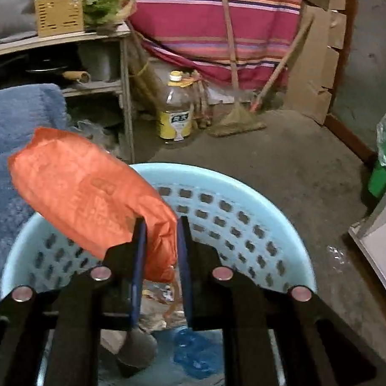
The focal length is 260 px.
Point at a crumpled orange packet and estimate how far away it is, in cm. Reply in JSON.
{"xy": [92, 192], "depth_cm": 15.5}
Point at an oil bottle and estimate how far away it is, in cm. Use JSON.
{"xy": [176, 116], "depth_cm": 108.4}
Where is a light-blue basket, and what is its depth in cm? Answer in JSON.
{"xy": [243, 209], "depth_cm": 25.3}
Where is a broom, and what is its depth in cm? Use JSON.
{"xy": [237, 116], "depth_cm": 128.2}
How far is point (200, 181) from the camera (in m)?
0.27
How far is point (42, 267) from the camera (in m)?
0.21
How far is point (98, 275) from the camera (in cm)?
7.2
